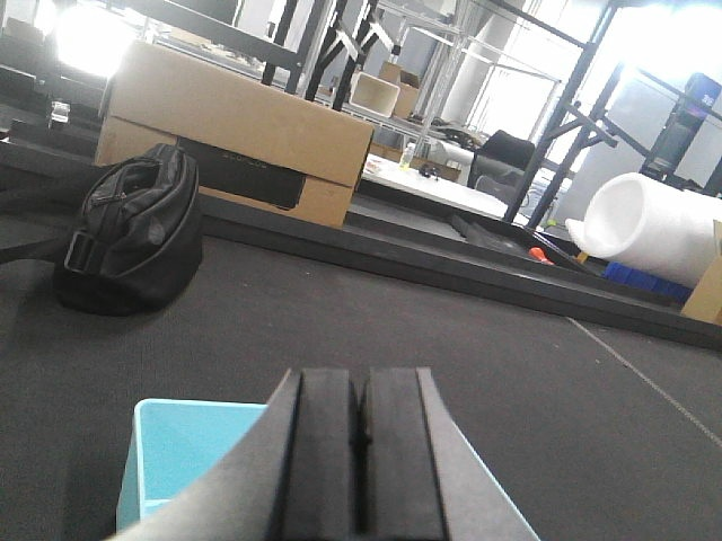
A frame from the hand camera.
(1) Is the white roll at 649,225 less than 300 cm away from where the picture was taken? Answer yes or no.
Solution: yes
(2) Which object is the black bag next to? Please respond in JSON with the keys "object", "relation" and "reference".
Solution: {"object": "black bag", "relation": "next to", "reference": "long cardboard box"}
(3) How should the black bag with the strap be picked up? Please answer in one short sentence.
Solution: Grasp the body of the bag firmly and keep its strap from snagging on nearby objects.
(4) need distance the long cardboard box at 238,113 to the white roll at 649,225
(in cm) Reply in plain English.
Solution: Taking depth into account, the long cardboard box at 238,113 and the white roll at 649,225 are 121.1 cm apart.
(5) Length of the straight line joining pixel 46,241 and the bin at 182,452? (in cm) Reply in plain English.
Solution: Measured in 3D, the distance from pixel 46,241 to the bin at 182,452 is 41.3 cm.
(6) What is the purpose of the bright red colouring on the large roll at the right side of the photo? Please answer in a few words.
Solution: The roll is white, not red.
